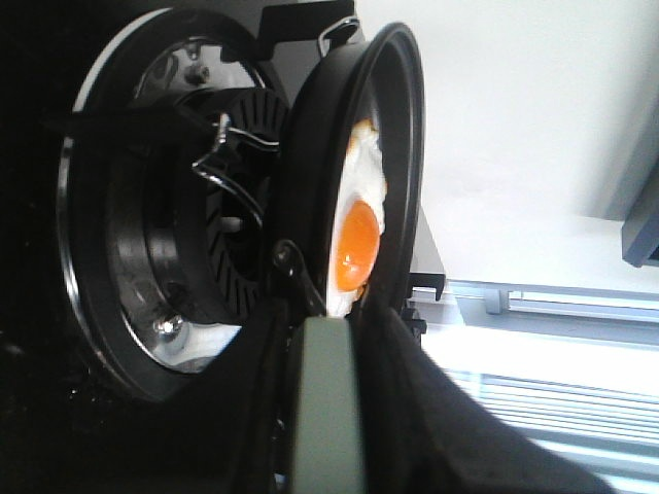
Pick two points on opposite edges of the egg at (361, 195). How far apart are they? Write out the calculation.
Actual size: about 9.6 cm
Endpoints: (348, 312), (370, 122)
Size in pixels = sqrt((370 - 348)^2 + (312 - 122)^2) = 191 px
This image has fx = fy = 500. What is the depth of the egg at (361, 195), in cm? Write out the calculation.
Distance = focal length * actual size / size in pixels = 500 * 9.6 / 191 = 25.1 cm
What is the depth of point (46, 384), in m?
0.18
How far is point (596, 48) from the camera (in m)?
0.47
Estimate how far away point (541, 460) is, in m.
0.06
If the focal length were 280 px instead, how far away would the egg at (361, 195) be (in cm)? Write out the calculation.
Distance = focal length * actual size / size in pixels = 280 * 9.6 / 191 = 14.1 cm
